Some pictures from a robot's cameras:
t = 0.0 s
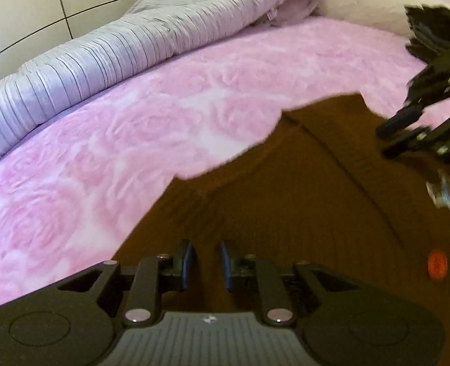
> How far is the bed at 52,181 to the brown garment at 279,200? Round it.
24 cm
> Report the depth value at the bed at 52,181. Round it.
22 cm
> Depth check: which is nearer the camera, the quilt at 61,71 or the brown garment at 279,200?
the brown garment
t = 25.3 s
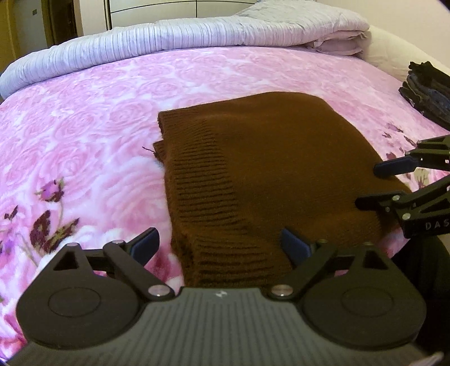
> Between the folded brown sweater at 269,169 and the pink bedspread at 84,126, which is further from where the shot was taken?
the pink bedspread
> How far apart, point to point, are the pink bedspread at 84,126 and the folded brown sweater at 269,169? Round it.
30 cm
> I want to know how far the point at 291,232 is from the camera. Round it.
11 cm
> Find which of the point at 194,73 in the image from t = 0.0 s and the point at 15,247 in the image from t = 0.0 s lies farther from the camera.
the point at 194,73 in the image from t = 0.0 s
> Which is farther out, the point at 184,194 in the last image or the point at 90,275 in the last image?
the point at 184,194 in the last image
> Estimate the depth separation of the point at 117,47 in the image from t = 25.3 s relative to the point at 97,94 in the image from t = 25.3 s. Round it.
16 cm
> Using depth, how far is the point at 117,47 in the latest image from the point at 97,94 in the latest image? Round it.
31 cm
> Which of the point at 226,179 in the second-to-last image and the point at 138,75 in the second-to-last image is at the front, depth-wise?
the point at 226,179 in the second-to-last image
